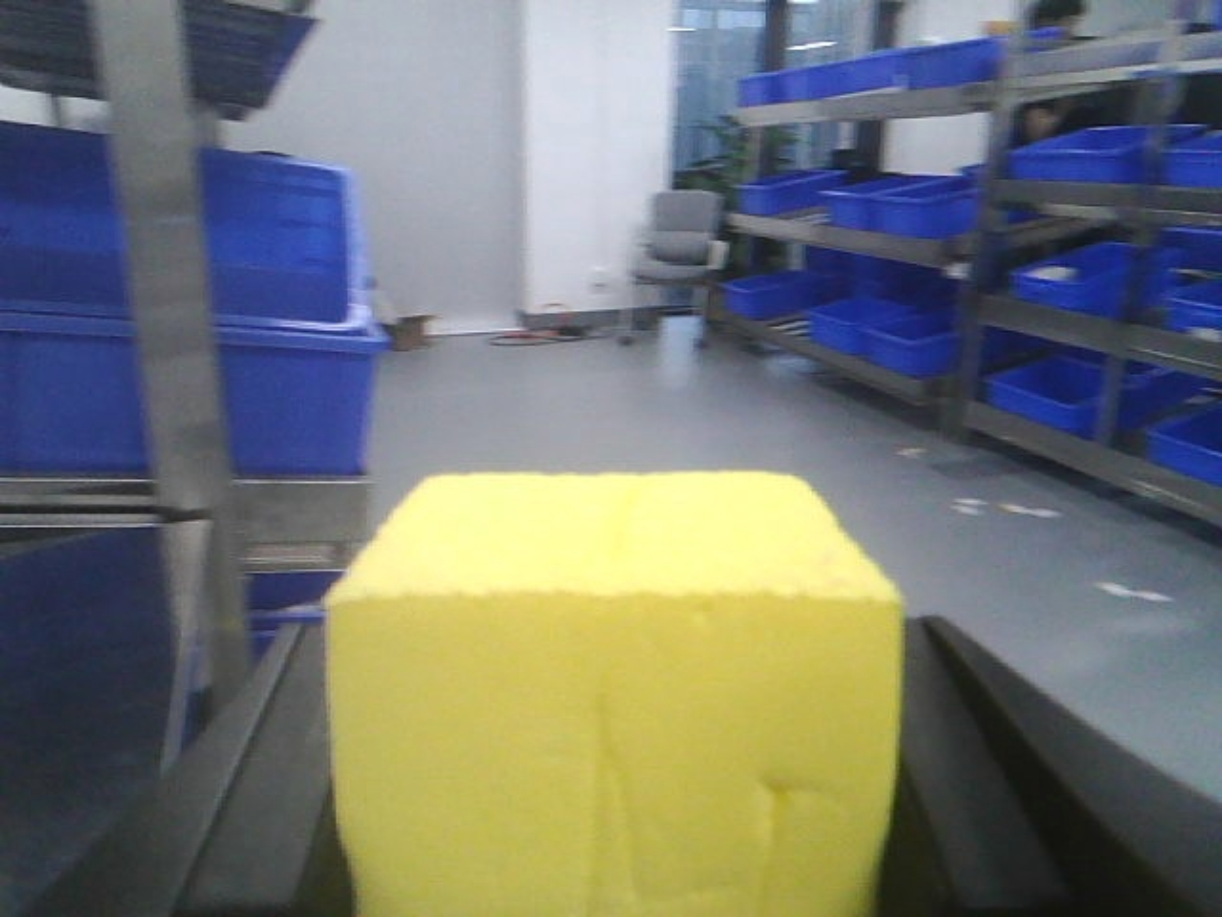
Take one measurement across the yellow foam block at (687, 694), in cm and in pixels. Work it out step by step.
Physical size ≈ 4.8 cm
Opposite edges: (329, 694), (900, 694)
Size in the image = 900 - 329 = 571 px
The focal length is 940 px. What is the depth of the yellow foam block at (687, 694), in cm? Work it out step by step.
Depth = focal length · physical size / size in the image = 940 · 4.8 / 571 = 7.9 cm
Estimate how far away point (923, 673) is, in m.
0.10
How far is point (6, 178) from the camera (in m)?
1.11
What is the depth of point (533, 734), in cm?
7.7
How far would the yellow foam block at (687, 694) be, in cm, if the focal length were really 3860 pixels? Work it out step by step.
Depth = focal length · physical size / size in the image = 3860 · 4.8 / 571 = 32.4 cm
